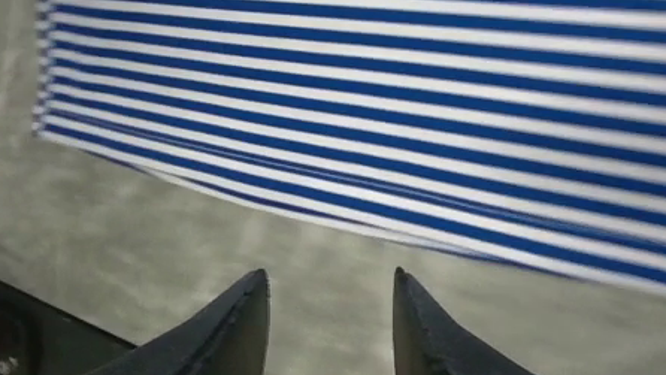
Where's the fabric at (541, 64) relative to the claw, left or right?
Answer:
right
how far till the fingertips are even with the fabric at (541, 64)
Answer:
92 mm
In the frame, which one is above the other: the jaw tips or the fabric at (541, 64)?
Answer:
the fabric at (541, 64)
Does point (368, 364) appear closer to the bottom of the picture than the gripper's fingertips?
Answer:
yes
